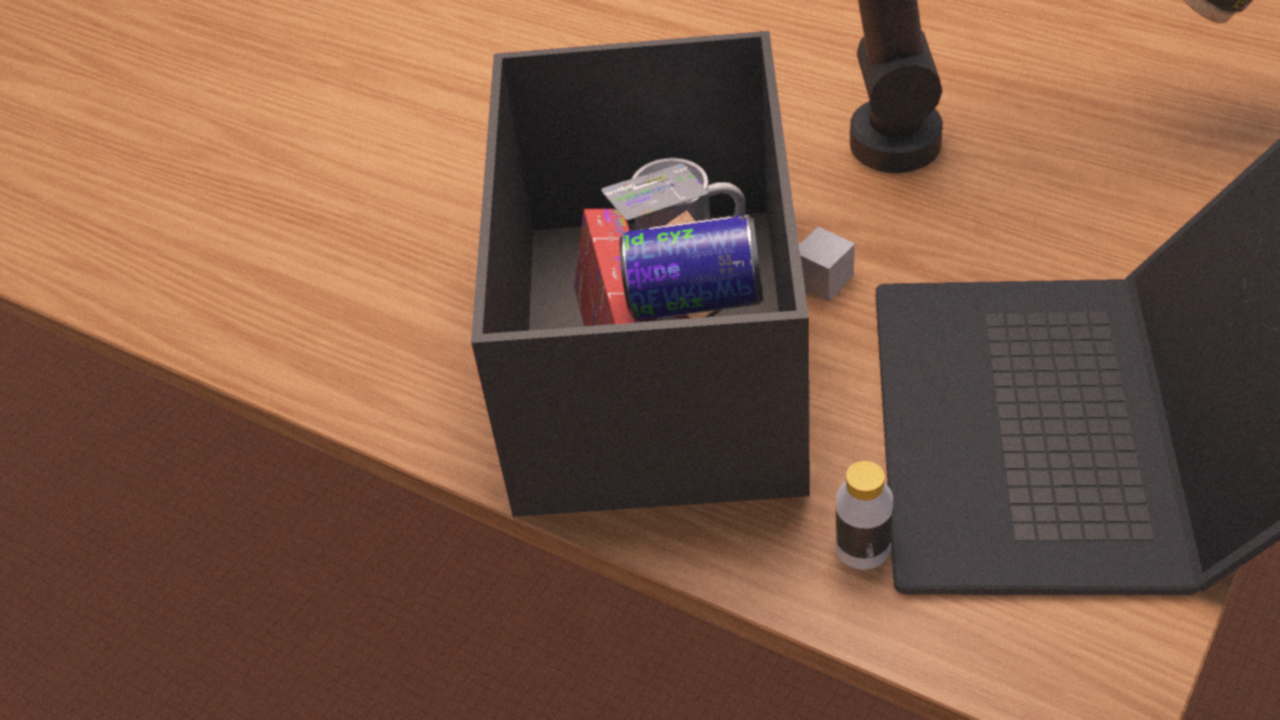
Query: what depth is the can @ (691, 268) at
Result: 1.21 metres
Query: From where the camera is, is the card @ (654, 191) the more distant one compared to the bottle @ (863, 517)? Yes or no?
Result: Yes
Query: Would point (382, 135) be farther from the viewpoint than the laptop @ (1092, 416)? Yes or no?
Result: Yes
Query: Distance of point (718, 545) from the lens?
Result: 1.29 metres
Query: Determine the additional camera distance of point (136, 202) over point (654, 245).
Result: 0.46 metres
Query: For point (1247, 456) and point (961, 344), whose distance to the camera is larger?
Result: Point (961, 344)
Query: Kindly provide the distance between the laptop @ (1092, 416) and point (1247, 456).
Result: 0.15 metres
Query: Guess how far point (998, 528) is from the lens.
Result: 1.26 metres
